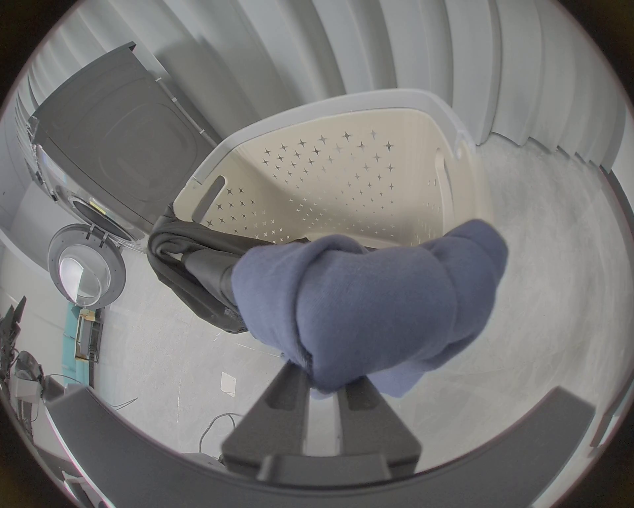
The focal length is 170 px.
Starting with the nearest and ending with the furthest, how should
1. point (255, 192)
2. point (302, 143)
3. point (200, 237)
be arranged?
point (200, 237)
point (302, 143)
point (255, 192)

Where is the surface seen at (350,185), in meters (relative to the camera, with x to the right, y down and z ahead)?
(0.061, -0.128, 0.309)

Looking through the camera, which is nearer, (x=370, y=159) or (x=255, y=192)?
(x=370, y=159)

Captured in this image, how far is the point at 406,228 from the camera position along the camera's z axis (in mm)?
332

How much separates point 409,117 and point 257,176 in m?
0.31

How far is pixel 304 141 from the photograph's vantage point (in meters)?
0.25

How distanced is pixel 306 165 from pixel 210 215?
21.0 centimetres

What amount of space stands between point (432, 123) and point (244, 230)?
0.38m

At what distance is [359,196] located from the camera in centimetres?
32.5

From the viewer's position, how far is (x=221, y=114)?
1.710ft

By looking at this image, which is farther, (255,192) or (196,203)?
(255,192)

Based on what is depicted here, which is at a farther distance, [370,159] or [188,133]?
[188,133]

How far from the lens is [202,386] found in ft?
1.43

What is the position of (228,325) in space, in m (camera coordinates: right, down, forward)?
(-0.159, 0.129, 0.271)

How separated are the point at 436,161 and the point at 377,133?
0.10 meters

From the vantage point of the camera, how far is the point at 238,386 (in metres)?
0.40

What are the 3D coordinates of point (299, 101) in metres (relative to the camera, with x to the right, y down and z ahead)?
(-0.069, -0.575, 0.519)

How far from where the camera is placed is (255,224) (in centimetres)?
39.5

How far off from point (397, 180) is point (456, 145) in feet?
0.52

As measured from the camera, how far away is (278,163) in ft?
1.04

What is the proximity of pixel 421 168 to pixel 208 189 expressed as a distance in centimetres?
36.2

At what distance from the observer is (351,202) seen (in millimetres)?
350

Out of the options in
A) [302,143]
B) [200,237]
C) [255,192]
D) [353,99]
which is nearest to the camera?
[353,99]
